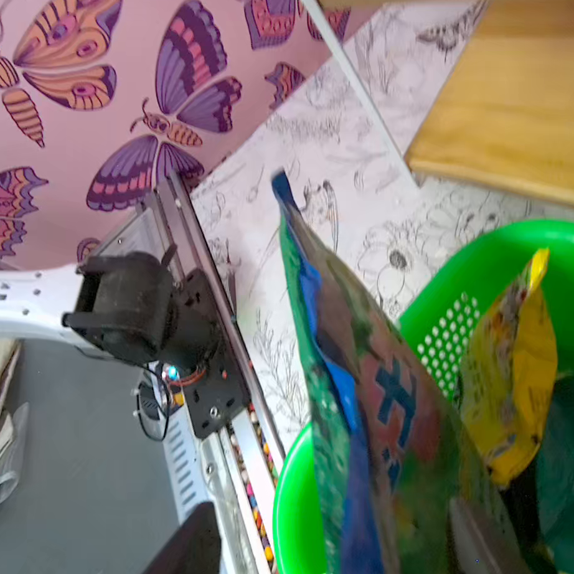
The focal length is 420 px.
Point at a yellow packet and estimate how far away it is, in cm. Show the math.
Location: (510, 368)
Opposite edges: (459, 368), (556, 369)
Apparent size = √((556 - 459)² + (369 - 368)²) = 97 px
Actual size ≈ 5.2 cm
Depth = focal length × actual size / apparent size = 420 × 5.2 / 97 = 22.5 cm
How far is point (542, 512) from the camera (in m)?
0.191
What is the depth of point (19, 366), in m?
0.672
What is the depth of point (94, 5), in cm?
50.3
